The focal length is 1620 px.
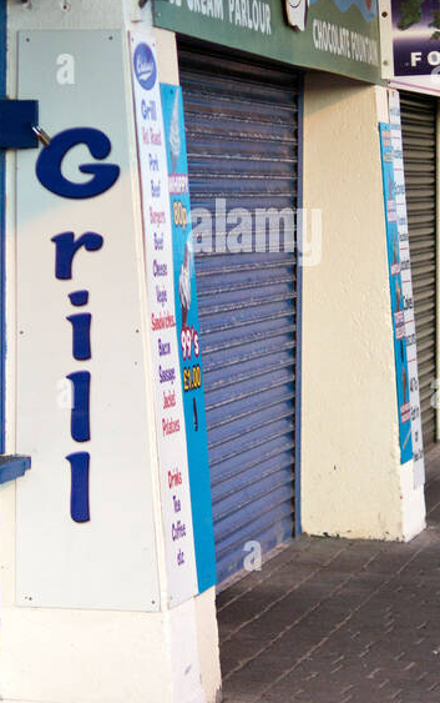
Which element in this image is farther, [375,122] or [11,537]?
[375,122]

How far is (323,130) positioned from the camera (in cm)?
941

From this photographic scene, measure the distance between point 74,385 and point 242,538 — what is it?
273 cm

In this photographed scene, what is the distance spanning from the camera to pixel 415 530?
957cm

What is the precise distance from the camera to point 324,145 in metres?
9.42

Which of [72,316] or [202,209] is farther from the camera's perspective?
[202,209]

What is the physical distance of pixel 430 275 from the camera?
1289 centimetres

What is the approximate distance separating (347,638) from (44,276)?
2.43 meters

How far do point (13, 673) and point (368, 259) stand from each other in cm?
397

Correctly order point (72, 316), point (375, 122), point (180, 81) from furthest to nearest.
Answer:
point (375, 122), point (180, 81), point (72, 316)

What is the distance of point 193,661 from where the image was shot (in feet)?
20.4

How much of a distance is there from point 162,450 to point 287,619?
1.98 metres

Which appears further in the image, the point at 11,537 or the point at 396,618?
the point at 396,618

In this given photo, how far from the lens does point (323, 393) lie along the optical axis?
30.7 feet

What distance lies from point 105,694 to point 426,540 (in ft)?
12.5

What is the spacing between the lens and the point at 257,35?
24.3 ft

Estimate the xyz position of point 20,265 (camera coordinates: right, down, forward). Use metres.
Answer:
(-0.75, -0.32, 6.07)

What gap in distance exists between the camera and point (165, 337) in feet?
20.1

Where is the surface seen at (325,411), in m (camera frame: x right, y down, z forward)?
(0.61, 0.34, 9.36)

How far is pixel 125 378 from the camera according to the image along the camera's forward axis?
6009 millimetres

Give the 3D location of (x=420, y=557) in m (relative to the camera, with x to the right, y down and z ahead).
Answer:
(1.12, 1.14, 9.03)

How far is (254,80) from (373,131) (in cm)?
94

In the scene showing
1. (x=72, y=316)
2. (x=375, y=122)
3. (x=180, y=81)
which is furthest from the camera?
(x=375, y=122)
